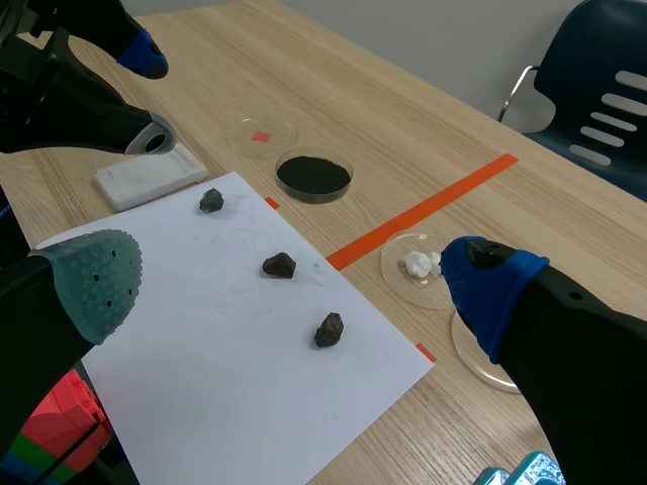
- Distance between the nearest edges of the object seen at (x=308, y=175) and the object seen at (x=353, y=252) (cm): 5
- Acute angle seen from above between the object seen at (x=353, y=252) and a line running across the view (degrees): 39
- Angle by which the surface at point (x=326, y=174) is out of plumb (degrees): 89
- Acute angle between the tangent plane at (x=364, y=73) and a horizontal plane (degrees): 0
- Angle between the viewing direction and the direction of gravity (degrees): 42
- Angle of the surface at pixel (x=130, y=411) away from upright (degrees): 89
